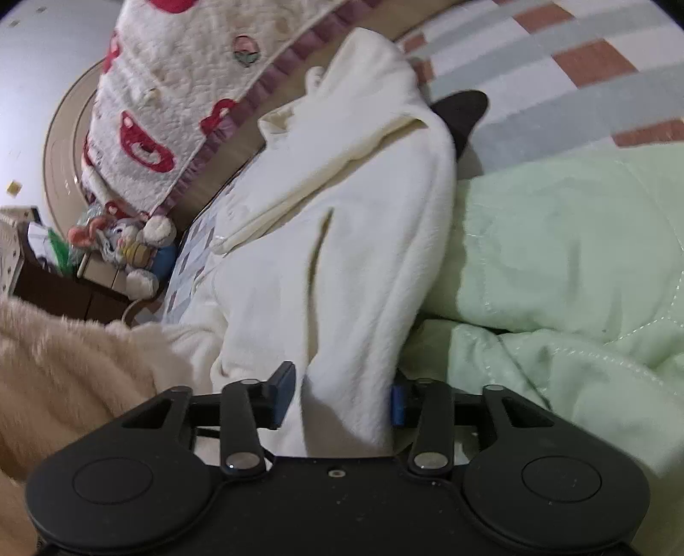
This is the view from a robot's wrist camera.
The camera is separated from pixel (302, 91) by 0.604 meters.
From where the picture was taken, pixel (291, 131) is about 0.560 meters away.
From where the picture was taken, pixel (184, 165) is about 0.817 meters away.
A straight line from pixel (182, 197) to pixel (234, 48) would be 0.639 meters long.
